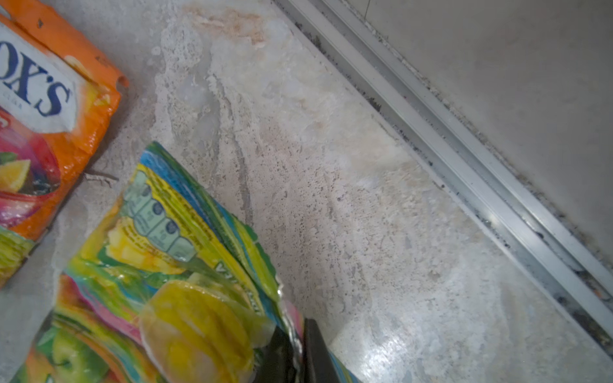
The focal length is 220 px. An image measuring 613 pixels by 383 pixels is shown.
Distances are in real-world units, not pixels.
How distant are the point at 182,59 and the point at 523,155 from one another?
23.4 cm

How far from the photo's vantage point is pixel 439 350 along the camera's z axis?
113mm

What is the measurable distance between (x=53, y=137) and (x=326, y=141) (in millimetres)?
146

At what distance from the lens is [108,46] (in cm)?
14.1

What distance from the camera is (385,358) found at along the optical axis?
0.369 ft

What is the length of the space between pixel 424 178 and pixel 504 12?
0.282ft

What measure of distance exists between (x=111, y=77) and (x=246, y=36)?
0.253ft

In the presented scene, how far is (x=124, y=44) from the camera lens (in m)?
0.141

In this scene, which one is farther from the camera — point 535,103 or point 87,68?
point 535,103

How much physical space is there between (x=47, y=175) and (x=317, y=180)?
0.142m

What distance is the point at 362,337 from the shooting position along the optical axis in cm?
11.4

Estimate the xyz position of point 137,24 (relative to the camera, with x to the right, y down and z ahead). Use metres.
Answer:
(-0.109, -0.100, 0.143)

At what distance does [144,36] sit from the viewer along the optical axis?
0.142m

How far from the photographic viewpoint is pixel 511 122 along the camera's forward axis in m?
0.154

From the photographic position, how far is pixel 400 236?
122mm

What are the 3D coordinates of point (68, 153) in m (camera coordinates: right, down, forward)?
(-0.126, -0.019, 0.111)

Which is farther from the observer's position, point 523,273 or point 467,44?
point 467,44

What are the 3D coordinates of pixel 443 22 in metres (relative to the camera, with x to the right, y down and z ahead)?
(0.084, -0.097, 0.148)

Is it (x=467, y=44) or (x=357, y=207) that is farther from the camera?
(x=467, y=44)

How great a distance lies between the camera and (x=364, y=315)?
11.6cm

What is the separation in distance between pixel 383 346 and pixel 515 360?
0.217ft
